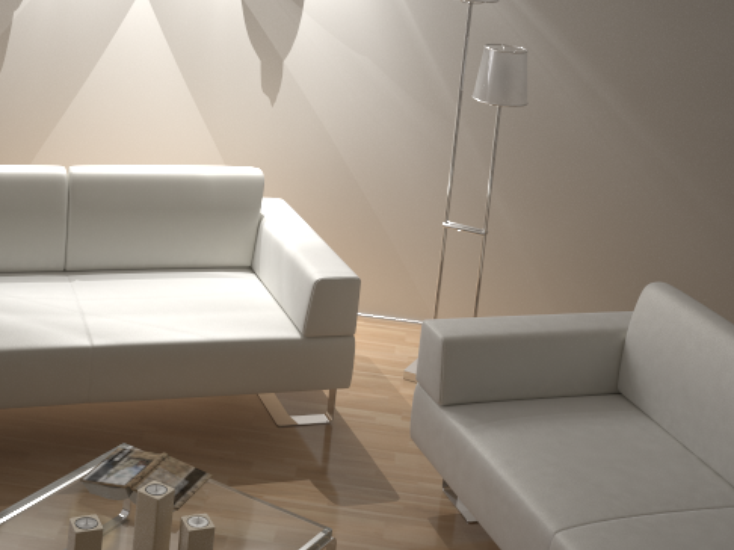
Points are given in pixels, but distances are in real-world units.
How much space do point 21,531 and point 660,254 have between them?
3.04 m

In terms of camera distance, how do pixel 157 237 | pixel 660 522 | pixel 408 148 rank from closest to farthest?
pixel 660 522 < pixel 157 237 < pixel 408 148

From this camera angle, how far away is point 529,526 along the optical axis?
12.0 feet

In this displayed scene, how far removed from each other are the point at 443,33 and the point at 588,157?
2.58ft

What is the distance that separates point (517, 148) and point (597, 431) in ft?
5.74

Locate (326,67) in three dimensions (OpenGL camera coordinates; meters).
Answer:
(-0.17, 0.85, -5.49)

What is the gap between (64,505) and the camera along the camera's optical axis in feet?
12.0

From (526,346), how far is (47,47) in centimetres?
254

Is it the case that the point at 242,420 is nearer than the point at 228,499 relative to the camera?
No

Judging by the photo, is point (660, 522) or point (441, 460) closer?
point (660, 522)

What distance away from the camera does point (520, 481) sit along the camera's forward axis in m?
3.78

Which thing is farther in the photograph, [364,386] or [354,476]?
[364,386]

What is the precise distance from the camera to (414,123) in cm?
554

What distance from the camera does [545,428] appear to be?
405 cm

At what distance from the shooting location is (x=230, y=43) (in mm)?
5483

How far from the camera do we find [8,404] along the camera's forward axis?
425cm

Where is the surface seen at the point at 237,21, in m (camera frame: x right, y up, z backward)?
(-0.54, 1.03, -5.45)

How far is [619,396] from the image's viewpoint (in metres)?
4.35

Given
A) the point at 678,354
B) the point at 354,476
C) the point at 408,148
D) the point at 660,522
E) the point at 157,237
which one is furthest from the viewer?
the point at 408,148

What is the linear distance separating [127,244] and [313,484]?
3.58 ft

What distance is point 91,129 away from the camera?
5648mm

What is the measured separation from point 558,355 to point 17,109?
2.66 metres

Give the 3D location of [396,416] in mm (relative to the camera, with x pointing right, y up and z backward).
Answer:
(103, -482, -4968)
